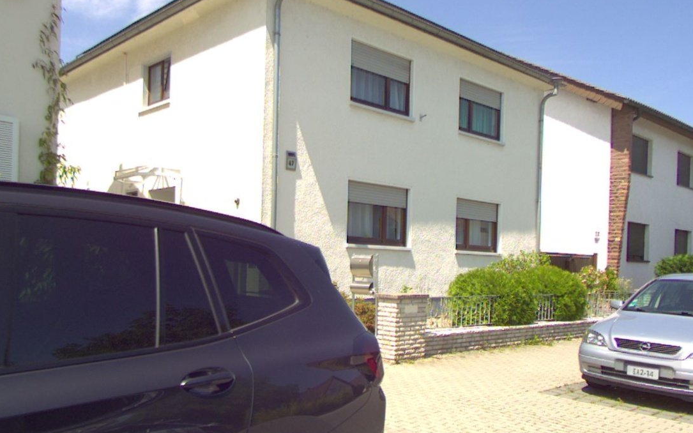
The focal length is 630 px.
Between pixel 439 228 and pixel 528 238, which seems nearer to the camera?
pixel 439 228

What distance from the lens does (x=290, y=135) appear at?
1189cm

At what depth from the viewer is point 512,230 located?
17402mm

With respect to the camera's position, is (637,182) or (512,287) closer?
(512,287)

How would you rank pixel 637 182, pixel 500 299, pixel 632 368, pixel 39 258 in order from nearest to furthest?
pixel 39 258
pixel 632 368
pixel 500 299
pixel 637 182

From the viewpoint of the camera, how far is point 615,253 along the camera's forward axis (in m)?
21.5

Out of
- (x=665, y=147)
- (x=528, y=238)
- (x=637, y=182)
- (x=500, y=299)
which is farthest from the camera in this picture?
(x=665, y=147)

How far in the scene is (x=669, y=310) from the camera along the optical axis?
7905 mm

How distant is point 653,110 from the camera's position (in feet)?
74.2

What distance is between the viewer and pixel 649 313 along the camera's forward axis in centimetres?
785

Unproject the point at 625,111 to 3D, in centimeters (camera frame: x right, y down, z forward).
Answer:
(881, -317, 2171)

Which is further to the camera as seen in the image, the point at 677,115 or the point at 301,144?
the point at 677,115

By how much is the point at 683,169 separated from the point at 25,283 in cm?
2863

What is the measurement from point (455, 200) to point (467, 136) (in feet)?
5.22

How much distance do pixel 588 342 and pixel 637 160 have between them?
59.2ft

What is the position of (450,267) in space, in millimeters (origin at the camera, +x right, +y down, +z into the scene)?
(2426, 1177, 15398)

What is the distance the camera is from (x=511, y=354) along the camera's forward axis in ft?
33.8

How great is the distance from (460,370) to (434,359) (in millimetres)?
794

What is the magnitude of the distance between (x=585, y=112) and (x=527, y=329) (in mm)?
12866

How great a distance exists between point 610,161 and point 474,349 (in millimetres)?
13521

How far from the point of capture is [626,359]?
7283mm

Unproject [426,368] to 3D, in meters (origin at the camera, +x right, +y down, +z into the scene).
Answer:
(1.06, 1.98, 8.60)

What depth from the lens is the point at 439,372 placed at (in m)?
8.41
